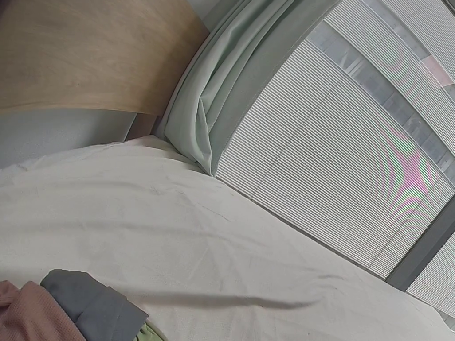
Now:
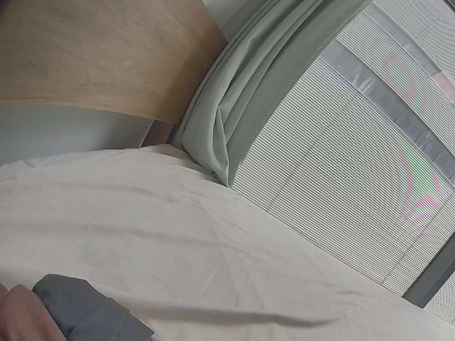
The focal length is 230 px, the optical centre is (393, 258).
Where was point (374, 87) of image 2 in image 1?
[361, 69]
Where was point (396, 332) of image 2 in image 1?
[376, 313]
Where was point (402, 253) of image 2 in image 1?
[386, 236]
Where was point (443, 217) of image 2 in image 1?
[427, 201]
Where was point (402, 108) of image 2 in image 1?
[386, 92]
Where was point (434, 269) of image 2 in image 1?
[418, 252]
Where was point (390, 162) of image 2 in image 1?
[374, 147]
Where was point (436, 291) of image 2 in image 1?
[419, 272]
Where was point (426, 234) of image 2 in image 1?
[410, 218]
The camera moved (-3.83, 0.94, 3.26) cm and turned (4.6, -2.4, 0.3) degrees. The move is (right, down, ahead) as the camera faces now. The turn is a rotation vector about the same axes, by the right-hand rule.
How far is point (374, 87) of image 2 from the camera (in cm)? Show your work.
In image 1: (361, 69)
Lens distortion: too large to triangulate
Depth ≈ 98.0 cm
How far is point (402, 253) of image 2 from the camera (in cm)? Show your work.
In image 1: (386, 236)
Lens distortion: small
With the camera's turn undone = (386, 236) rotated by (-4.6, 2.4, -0.3) degrees = (396, 255)
Parallax in x = 396 - 402 = -6 px, too small to triangulate
Depth ≈ 143.5 cm
